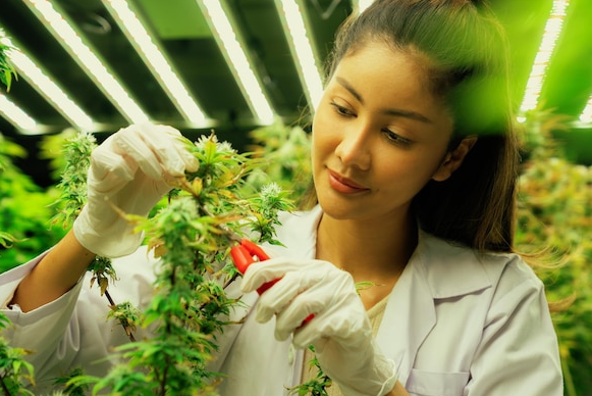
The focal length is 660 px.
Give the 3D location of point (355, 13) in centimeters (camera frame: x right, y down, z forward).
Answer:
(15, -46, 167)

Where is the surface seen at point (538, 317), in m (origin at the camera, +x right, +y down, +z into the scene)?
(0.53, 0.26, 1.44)

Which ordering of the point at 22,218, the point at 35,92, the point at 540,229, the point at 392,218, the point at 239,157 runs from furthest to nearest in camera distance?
the point at 35,92 → the point at 540,229 → the point at 22,218 → the point at 392,218 → the point at 239,157

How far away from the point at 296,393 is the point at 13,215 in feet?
4.46

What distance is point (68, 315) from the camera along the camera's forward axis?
3.93 feet

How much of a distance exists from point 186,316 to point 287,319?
145 mm

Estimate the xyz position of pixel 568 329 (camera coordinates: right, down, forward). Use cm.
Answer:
(151, 72, 365)

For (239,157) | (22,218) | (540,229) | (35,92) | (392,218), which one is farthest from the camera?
(35,92)

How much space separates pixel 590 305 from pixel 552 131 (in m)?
1.00

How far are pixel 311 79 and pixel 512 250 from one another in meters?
2.47

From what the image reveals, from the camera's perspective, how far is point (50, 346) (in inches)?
47.0

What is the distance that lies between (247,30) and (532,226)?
1.94m

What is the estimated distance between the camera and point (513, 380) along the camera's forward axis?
131 centimetres

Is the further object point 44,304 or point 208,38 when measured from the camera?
point 208,38

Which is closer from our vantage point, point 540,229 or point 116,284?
point 116,284

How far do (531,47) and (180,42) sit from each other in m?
3.51

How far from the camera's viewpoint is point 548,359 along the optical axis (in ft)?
4.38

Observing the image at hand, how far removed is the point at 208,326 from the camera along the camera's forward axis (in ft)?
3.56

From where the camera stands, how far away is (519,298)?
144 centimetres

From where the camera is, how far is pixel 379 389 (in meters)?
1.06

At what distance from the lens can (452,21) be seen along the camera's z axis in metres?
1.40

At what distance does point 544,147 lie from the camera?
11.8ft

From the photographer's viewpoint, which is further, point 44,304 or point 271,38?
point 271,38
